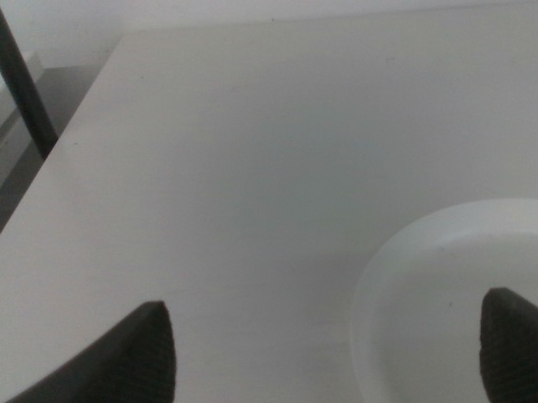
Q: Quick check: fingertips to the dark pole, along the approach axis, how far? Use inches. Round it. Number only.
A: 11
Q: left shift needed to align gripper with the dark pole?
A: yes
